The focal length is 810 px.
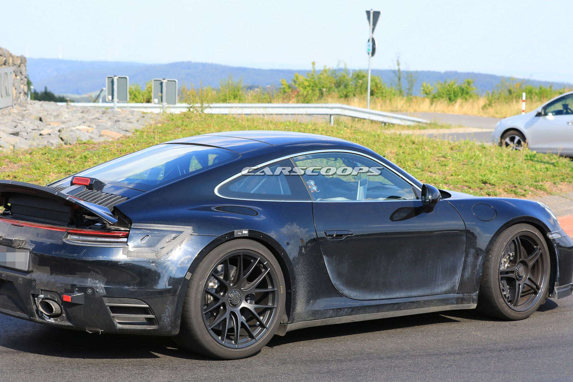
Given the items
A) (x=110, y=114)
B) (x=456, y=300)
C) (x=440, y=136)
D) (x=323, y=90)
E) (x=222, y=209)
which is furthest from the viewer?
(x=323, y=90)

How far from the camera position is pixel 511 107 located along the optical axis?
34.9 metres

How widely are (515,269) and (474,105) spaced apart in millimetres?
30308

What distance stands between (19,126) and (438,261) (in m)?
11.6

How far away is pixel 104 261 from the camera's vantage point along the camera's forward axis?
15.2ft

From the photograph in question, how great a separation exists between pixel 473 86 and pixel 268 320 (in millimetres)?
35332

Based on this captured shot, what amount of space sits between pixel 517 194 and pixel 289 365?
7857 mm

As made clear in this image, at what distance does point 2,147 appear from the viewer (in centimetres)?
1369

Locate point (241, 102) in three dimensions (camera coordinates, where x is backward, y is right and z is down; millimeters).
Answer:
(-27308, -1534, -3001)

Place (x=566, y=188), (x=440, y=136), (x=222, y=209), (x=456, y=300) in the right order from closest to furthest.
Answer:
(x=222, y=209)
(x=456, y=300)
(x=566, y=188)
(x=440, y=136)

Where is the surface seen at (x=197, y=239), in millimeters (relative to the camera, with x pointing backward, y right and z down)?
(-4846, -532, 292)

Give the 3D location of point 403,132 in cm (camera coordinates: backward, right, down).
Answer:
(-2199, 316, -157)

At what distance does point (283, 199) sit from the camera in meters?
5.35

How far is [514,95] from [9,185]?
112ft

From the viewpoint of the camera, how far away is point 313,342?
5.71 m

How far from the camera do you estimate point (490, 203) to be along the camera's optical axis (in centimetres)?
629

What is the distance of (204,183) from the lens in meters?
5.15

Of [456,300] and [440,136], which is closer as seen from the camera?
[456,300]

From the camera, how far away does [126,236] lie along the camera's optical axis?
15.5 ft

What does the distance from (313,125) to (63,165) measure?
727 centimetres

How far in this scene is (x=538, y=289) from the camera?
6.50m

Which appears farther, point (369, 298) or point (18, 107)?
point (18, 107)

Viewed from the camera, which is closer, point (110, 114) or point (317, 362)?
point (317, 362)
